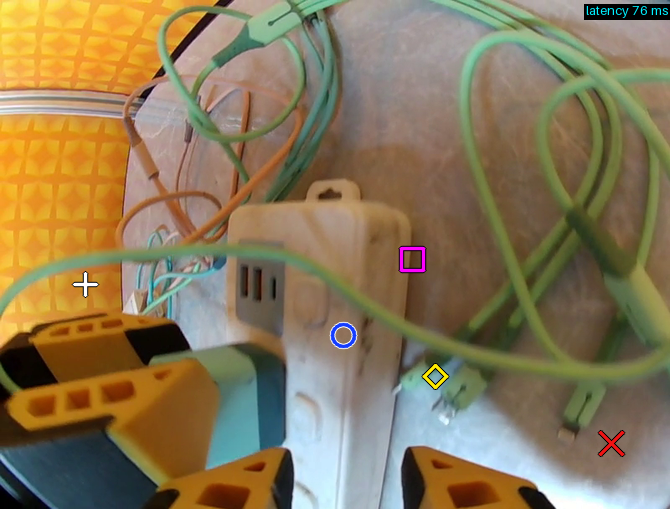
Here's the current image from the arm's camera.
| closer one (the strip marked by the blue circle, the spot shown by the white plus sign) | The strip marked by the blue circle |
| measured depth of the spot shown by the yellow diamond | 115 mm |
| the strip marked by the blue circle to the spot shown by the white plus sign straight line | 571 mm |
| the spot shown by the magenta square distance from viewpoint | 121 mm |
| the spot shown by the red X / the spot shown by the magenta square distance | 93 mm |
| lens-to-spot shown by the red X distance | 71 mm |
